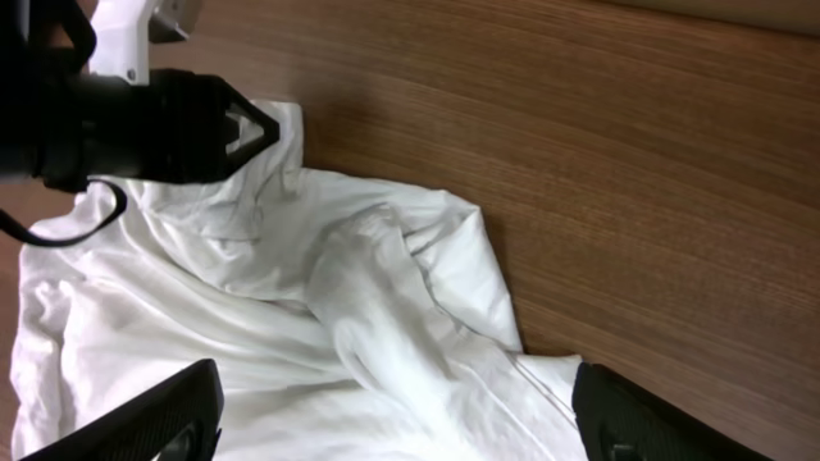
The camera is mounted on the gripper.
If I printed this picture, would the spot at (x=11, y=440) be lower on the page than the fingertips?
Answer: Yes.
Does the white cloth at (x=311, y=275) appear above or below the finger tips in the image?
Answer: Above.
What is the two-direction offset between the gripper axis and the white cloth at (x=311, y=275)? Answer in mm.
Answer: 76 mm to the left / 99 mm down.
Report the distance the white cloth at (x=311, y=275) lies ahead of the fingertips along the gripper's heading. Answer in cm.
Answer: Roughly 21.1 cm.
